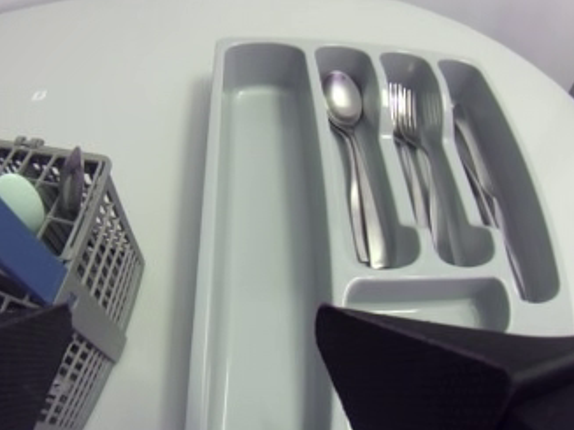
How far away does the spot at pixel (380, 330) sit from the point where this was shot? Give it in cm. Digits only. 7.8
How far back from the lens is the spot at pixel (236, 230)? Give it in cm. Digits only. 30.7
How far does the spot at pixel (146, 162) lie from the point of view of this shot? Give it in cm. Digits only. 33.9
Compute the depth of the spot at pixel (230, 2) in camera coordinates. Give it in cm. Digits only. 50.9
